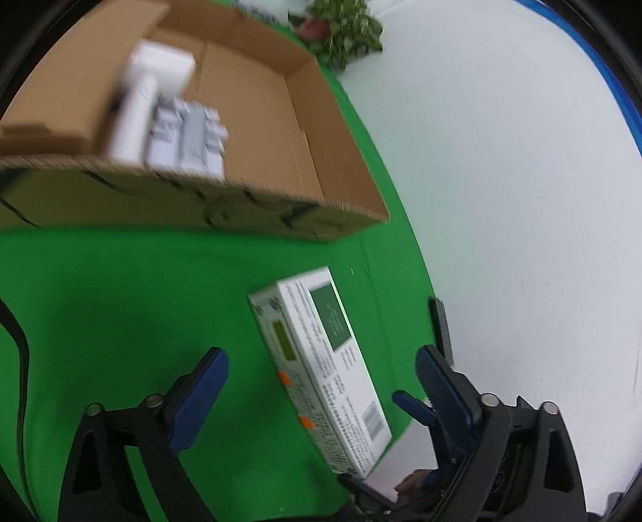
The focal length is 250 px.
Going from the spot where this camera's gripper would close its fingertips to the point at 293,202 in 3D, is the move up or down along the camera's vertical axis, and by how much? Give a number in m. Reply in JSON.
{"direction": "up", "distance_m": 0.082}

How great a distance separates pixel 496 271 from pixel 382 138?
0.531 metres

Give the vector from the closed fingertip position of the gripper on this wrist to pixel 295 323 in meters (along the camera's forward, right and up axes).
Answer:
(0.023, -0.016, 0.007)

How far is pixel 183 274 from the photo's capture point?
139 millimetres

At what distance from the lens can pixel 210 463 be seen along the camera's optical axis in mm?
105

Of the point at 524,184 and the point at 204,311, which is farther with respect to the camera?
the point at 524,184

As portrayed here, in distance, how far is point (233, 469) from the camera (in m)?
0.113

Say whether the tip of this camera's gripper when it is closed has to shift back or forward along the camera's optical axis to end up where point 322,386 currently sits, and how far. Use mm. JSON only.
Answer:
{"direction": "forward", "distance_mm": 23}

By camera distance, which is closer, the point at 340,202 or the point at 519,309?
the point at 340,202

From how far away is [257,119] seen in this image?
23.9 centimetres

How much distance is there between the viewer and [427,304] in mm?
509

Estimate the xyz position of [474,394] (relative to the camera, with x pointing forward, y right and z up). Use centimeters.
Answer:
(6.6, 5.3, -4.0)

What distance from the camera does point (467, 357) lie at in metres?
0.571

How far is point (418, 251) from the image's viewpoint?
1.963ft

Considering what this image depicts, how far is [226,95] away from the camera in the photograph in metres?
0.208

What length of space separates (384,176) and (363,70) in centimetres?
54.5

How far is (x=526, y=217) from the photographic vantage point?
1.498 feet

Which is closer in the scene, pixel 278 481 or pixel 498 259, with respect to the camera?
pixel 278 481

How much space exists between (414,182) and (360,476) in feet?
2.310

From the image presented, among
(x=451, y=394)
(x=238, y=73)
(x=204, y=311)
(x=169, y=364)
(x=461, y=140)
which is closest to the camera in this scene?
(x=451, y=394)

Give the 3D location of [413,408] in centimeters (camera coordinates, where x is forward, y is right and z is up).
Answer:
(19.7, 8.7, -12.3)

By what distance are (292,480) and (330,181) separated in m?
0.316

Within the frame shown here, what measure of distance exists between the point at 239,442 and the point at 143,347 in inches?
3.28

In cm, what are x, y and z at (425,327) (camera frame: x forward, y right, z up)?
(45.8, 20.9, -9.8)

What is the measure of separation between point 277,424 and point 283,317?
0.080 meters

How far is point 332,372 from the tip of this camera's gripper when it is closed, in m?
0.047

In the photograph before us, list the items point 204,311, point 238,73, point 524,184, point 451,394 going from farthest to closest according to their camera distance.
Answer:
1. point 524,184
2. point 238,73
3. point 204,311
4. point 451,394
